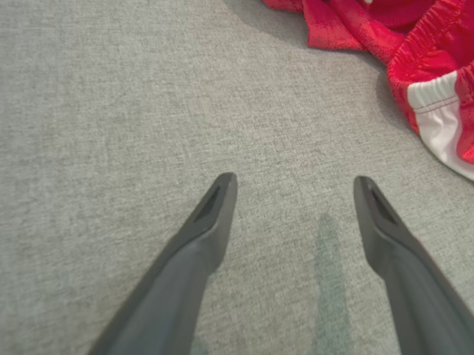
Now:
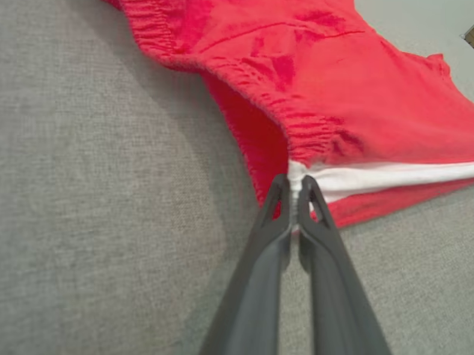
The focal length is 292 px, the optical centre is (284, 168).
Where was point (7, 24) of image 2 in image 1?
out of view
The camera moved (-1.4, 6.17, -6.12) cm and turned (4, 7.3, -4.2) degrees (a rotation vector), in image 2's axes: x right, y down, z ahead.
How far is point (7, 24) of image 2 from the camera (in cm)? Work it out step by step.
In image 1: out of view, so can't triangulate
Estimated depth ≈ 12.0 cm
